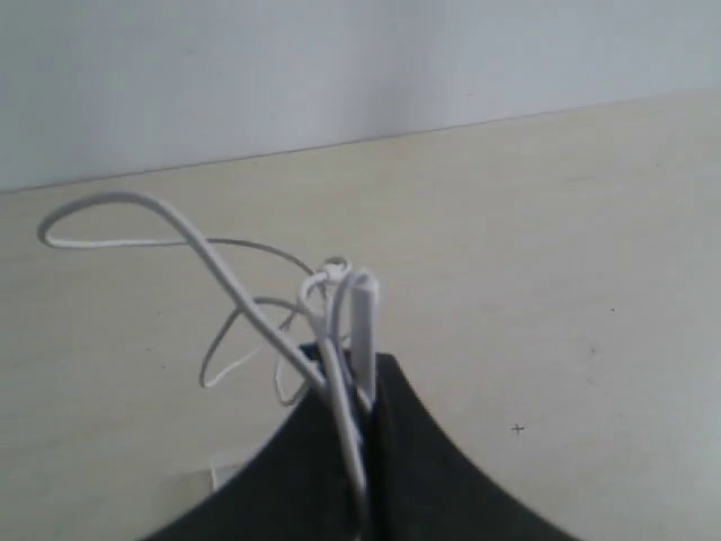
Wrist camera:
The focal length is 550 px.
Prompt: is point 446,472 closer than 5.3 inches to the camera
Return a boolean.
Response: true

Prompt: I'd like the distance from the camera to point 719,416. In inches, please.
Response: 16.7

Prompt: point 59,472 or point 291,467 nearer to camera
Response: point 291,467

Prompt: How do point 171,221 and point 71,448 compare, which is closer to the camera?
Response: point 71,448

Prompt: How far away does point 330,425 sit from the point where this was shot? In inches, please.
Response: 3.4

